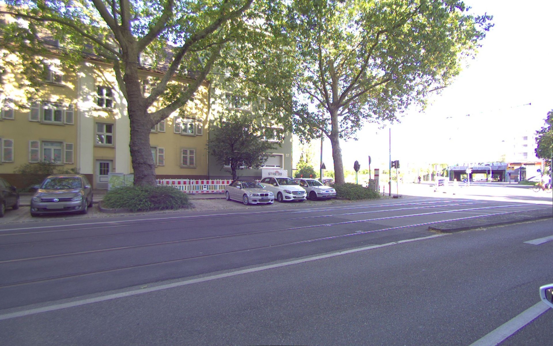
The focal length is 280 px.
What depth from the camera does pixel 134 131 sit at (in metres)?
14.0

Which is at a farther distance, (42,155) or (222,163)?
(222,163)

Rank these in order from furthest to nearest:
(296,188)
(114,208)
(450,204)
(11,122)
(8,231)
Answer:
1. (11,122)
2. (296,188)
3. (450,204)
4. (114,208)
5. (8,231)

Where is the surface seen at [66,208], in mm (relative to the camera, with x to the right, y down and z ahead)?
(-8108, 1220, 10821)

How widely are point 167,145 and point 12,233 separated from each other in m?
19.8

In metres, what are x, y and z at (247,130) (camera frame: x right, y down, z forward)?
(-2.87, -3.90, 26.00)

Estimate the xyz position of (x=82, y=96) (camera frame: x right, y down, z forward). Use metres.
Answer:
(-15.43, -5.98, 22.37)

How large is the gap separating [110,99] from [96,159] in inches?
194

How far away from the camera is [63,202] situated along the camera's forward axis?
35.5 ft

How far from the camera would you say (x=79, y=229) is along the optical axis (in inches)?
292

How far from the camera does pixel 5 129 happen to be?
65.7 ft

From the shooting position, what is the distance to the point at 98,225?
808cm

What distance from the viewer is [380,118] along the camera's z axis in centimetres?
2598

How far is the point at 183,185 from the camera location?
817 inches

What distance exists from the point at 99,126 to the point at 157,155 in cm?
837

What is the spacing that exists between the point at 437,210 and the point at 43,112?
27.0 meters

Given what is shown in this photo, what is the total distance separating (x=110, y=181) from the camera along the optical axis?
1554 cm

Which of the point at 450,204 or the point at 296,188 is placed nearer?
the point at 450,204

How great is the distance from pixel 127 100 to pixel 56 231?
28.0ft

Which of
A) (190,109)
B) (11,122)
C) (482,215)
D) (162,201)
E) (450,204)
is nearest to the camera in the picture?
(482,215)

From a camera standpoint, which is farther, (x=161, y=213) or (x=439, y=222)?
(x=161, y=213)

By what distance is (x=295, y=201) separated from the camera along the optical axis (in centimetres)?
1735

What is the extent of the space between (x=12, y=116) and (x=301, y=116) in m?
20.6
